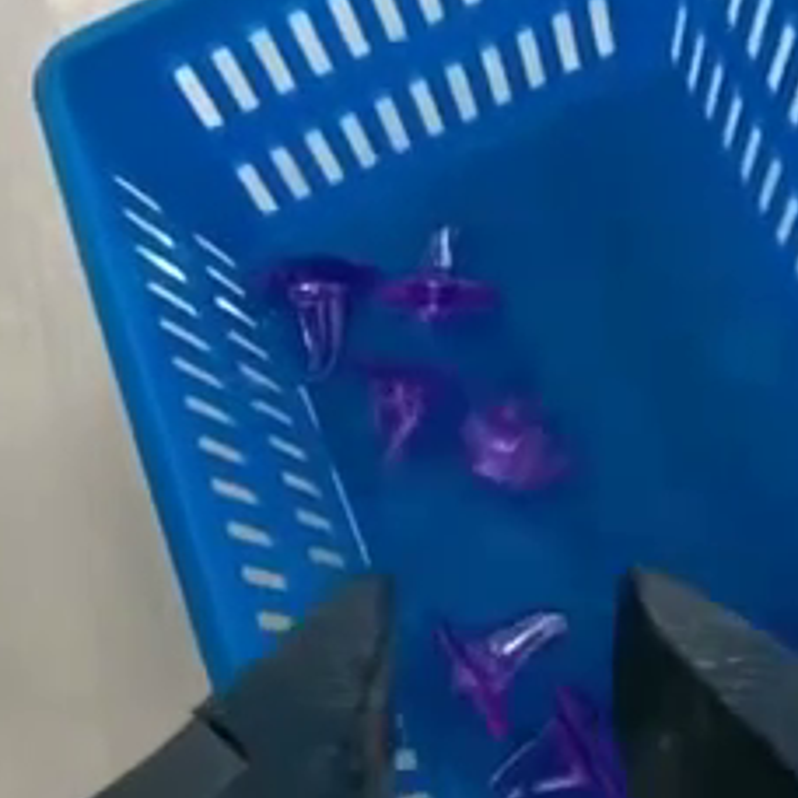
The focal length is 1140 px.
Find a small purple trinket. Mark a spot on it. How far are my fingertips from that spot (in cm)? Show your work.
Where the fingertips would meet: at (534, 635), depth ≈ 10.9 cm
Small purple trinket: at (488, 656), depth ≈ 19.2 cm
Ahead = object depth − fingertip depth = 19.2 − 10.9 = 8.3 cm
Right of the fingertips ≈ 0.0 cm
Down from the fingertips ≈ 1.8 cm
Distance = √(ahead² + right² + down²) = √(8.3² + 0.0² + 1.8²) = 8.5 cm
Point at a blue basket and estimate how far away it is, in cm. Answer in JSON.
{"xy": [551, 57], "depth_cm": 21.2}
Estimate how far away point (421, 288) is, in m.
0.215
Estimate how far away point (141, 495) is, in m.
0.220
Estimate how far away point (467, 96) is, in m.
0.214
